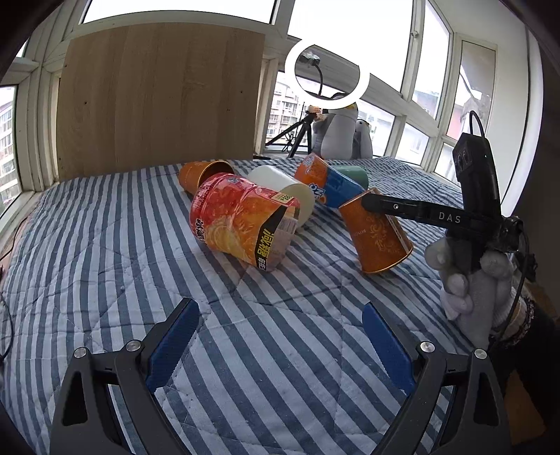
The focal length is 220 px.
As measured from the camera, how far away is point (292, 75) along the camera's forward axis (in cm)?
52.1

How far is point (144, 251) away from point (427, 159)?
2.054 meters

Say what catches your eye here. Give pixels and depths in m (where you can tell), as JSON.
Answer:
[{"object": "red-orange plastic jar", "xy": [242, 224], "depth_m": 0.191}, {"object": "white cup", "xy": [302, 195]}, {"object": "striped quilt", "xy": [105, 245], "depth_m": 0.204}]

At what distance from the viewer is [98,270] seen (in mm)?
171

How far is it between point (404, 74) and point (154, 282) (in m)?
1.502

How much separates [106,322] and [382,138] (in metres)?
1.390

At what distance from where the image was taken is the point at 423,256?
0.309 metres

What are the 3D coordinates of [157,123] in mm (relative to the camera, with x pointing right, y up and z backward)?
(-298, 276, -401)

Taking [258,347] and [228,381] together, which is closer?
[228,381]

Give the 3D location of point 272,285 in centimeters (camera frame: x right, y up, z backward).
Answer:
(-0.9, -4.7, -21.3)

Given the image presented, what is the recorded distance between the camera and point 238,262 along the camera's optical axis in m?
0.234

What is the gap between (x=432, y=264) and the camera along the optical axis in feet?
0.573

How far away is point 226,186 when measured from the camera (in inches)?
7.98

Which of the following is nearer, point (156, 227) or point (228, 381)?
point (228, 381)

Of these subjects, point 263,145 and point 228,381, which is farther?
point 263,145

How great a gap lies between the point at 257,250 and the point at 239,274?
0.044 metres

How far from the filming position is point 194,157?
49.8cm

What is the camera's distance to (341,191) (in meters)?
0.326
